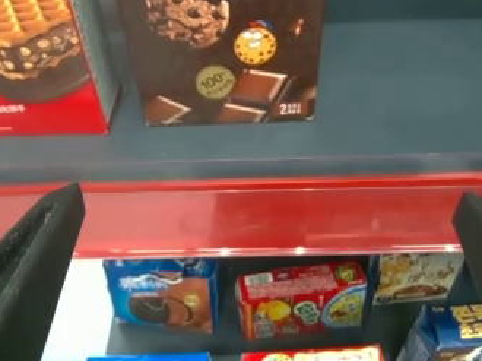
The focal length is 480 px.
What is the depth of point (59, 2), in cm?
18.7
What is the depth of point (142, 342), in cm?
55.8
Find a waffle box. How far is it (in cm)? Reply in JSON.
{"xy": [222, 19], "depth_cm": 19.9}
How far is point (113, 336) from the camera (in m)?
0.56
